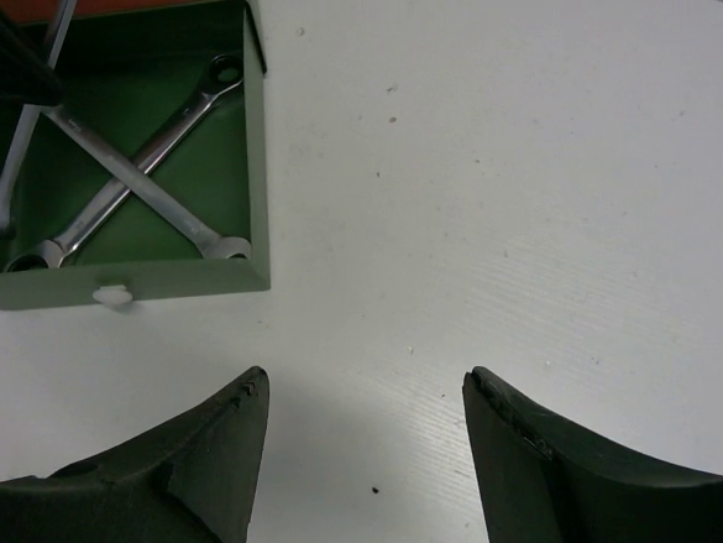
If the green drawer at (131, 67) were slid sideways to the farther side edge of the photo, which edge would it reach, left or right?
=> Right
Which way should the silver wrench at (219, 81) slide to get farther from the centre of the photo, left or right?
=> Left
